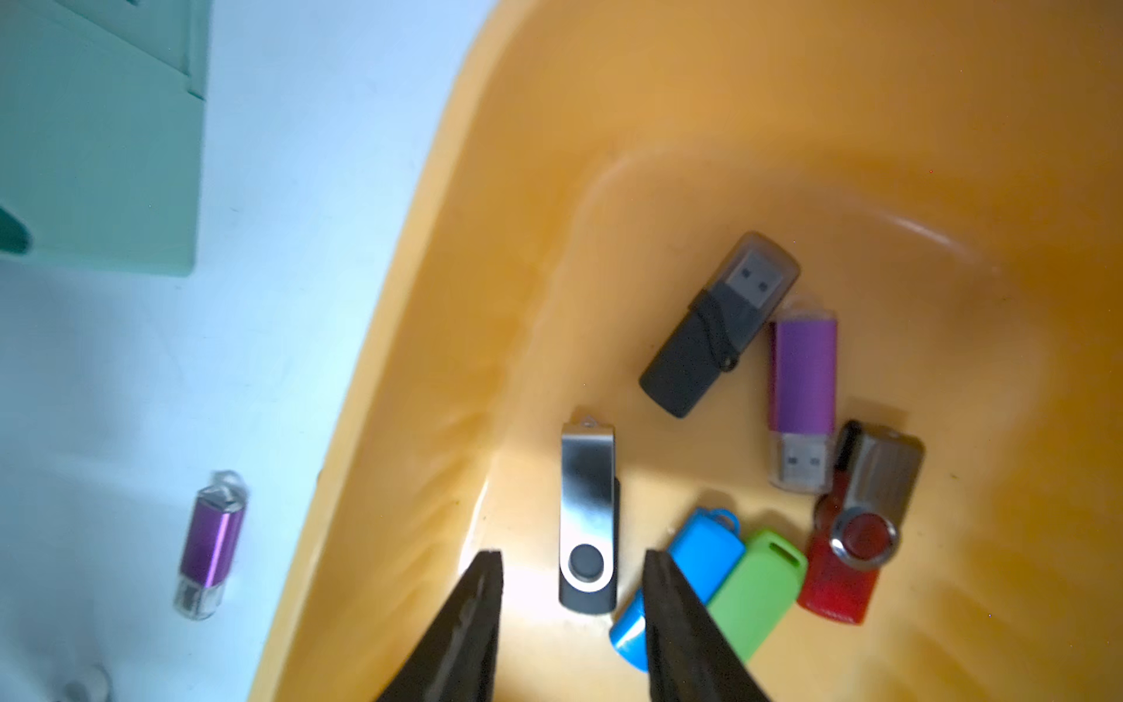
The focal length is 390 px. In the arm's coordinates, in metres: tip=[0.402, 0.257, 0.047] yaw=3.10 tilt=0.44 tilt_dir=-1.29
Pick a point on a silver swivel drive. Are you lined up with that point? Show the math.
Silver swivel drive: at (588, 487)
Where the gripper would land: (577, 516)
Gap right in the image ≈ 0.004 m
Gap up in the image ≈ 0.009 m
Image right, in the arm's axes = (cos(yaw), sin(yaw)) = (cos(3.10), sin(3.10)) = (-0.999, 0.042)
Image up, in the arm's axes = (-sin(yaw), cos(yaw)) = (-0.042, -0.999)
Move = gap right * image right + gap up * image up = 0.004 * (-0.999, 0.042) + 0.009 * (-0.042, -0.999) = (-0.004, -0.009) m
New position = tip + move = (0.402, 0.257) + (-0.004, -0.009) = (0.398, 0.248) m
Length of the move = sqrt((-0.004)^2 + (-0.009)^2) = 0.010 m
Lined up (within 0.02 m)? 0.010 < 0.02, so yes
